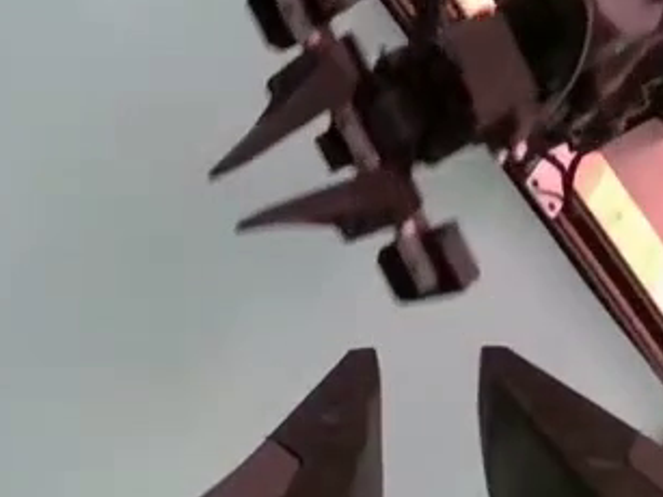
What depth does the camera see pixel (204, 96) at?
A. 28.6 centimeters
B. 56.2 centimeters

B

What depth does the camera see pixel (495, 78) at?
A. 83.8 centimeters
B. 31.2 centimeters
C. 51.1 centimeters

B

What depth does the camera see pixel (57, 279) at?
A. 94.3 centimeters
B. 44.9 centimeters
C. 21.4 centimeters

B

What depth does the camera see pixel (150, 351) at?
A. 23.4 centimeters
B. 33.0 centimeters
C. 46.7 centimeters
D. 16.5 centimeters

C

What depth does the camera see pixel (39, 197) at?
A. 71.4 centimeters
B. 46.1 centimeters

B

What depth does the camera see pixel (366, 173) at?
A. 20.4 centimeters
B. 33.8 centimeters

B

